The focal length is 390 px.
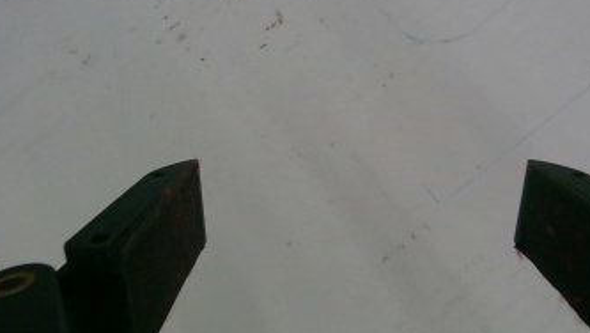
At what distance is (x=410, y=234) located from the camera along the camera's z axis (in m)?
0.234

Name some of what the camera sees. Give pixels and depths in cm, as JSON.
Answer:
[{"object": "white sheet", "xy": [330, 78], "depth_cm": 25.8}]

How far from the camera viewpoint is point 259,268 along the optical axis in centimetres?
24.6

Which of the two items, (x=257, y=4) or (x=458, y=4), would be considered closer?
(x=458, y=4)

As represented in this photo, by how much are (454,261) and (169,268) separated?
0.634 ft

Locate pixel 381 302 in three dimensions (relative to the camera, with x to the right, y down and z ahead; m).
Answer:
(0.053, 0.082, 0.231)

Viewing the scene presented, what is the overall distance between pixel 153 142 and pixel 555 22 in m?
0.282

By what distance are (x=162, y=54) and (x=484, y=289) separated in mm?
265

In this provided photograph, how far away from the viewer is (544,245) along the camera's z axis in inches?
3.26

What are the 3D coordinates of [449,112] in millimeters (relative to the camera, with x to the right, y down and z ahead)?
(100, -35, 241)

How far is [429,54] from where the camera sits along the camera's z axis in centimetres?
24.9

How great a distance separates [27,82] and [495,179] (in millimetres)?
335

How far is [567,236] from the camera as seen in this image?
0.076 metres

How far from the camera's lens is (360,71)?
0.837 ft

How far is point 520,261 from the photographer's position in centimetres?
22.1

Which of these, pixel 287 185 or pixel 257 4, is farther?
pixel 257 4

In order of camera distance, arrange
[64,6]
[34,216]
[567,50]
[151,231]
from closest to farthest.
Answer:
1. [151,231]
2. [567,50]
3. [34,216]
4. [64,6]

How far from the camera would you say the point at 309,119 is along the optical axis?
256 mm
